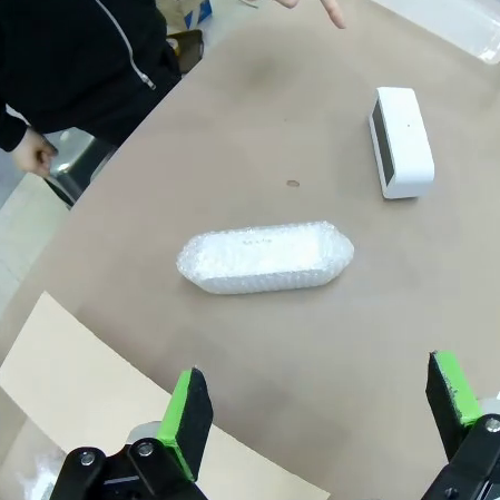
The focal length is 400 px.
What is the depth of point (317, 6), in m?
0.601
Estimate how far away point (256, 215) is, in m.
0.492
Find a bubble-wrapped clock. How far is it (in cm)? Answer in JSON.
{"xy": [266, 258], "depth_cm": 39.5}
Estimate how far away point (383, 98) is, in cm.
46.0
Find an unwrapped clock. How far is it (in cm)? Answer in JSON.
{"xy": [402, 140], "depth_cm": 44.2}
